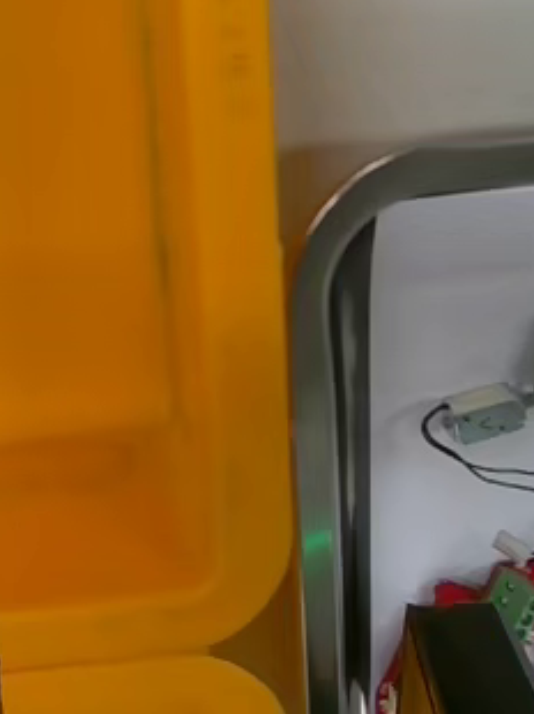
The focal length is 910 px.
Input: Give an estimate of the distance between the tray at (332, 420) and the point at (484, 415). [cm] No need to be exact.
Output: 6
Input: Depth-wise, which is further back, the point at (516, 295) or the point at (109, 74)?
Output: point at (516, 295)
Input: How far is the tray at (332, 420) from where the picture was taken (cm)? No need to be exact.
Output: 24
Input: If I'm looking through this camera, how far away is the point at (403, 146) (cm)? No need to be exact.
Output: 24
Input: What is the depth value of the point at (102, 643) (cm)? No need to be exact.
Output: 21
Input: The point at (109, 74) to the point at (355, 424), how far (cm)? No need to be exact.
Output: 12
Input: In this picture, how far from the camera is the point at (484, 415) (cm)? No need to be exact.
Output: 28
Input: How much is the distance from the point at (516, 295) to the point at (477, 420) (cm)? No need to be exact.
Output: 4
